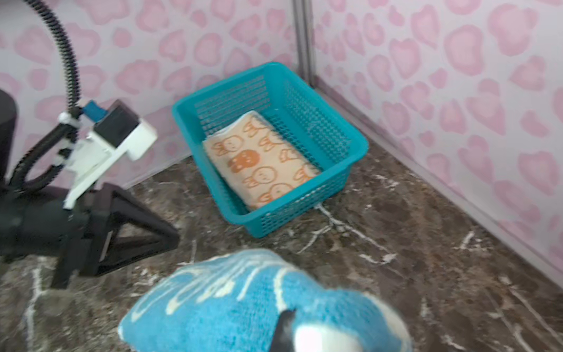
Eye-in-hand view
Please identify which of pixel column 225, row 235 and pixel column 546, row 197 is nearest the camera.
Measured from the camera, the closer of pixel column 225, row 235 and pixel column 546, row 197 is pixel column 546, row 197.
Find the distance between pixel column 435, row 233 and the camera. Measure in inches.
The scene depth at pixel column 435, row 233 is 23 inches.
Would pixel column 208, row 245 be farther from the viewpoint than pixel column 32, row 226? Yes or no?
Yes
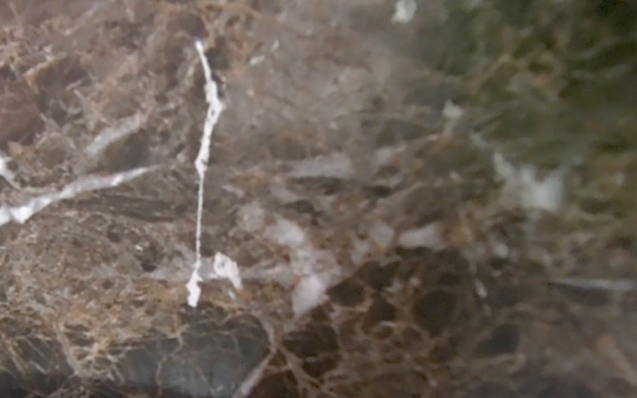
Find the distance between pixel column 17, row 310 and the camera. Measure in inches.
The scene depth at pixel column 17, row 310 is 4 inches.
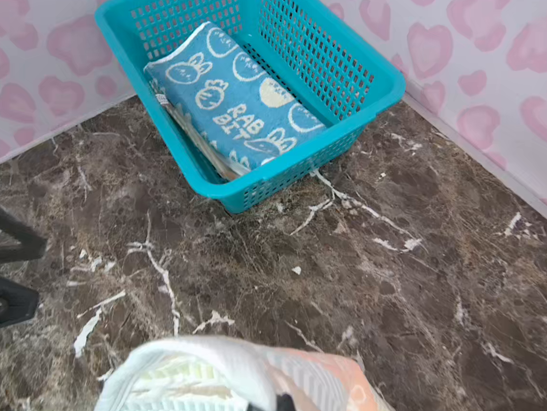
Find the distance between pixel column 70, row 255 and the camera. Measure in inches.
The scene depth at pixel column 70, row 255 is 15 inches.
